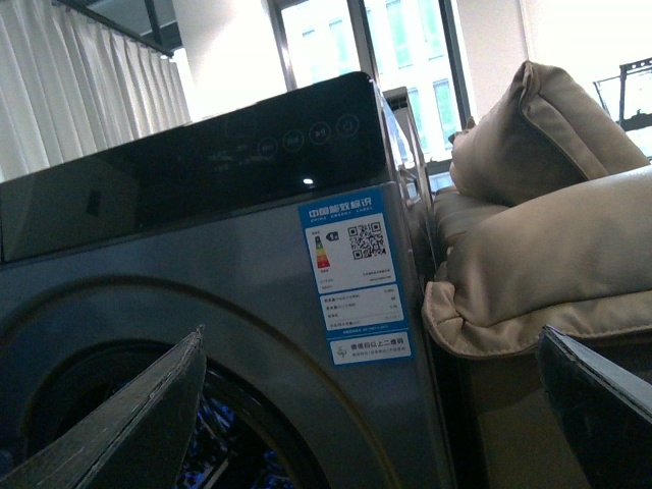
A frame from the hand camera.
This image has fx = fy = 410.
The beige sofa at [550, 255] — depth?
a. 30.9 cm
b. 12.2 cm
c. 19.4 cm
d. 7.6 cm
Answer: a
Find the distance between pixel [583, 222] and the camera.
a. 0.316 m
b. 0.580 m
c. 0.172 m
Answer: a
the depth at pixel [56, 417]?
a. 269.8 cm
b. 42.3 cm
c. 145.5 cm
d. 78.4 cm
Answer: b
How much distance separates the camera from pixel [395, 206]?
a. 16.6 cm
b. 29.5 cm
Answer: b
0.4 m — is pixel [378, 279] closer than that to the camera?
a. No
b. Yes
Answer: b
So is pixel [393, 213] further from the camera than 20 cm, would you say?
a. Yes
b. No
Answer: a
